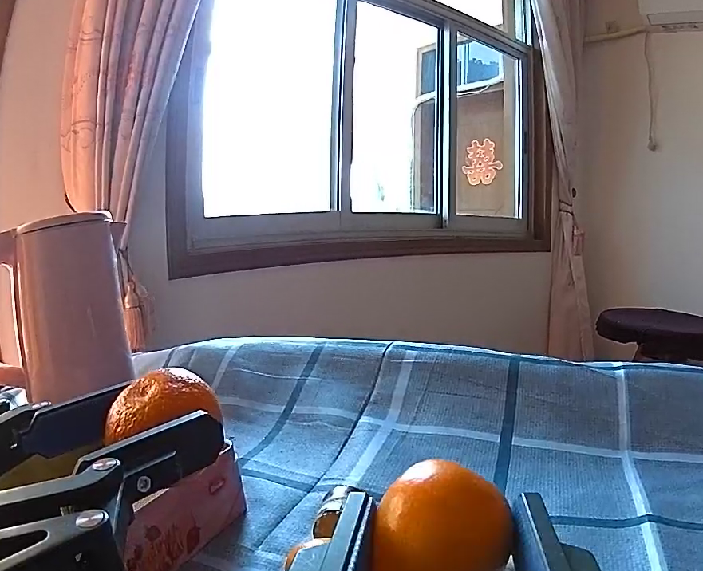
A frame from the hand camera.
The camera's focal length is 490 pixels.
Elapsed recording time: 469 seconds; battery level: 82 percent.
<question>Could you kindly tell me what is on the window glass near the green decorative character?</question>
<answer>The decorative character on the window is actually reddish-orange rather than green.</answer>
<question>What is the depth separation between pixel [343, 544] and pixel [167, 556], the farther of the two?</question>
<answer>around 0.15 metres</answer>
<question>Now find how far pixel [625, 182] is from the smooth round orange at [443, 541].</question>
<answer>around 2.64 metres</answer>
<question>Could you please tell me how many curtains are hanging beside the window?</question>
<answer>There are two curtains, one on each side of the window.</answer>
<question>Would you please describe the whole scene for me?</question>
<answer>This is a bright room with a large window framed by curtains, and a plaid fabric covers the surface in front of it. Black gripper jaws are near some oranges in the foreground, with a pink box and a pink pitcher-like container on the left. A dark-topped stool stands on the right.</answer>
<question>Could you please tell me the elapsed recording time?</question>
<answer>The elapsed recording time is 469 seconds.</answer>
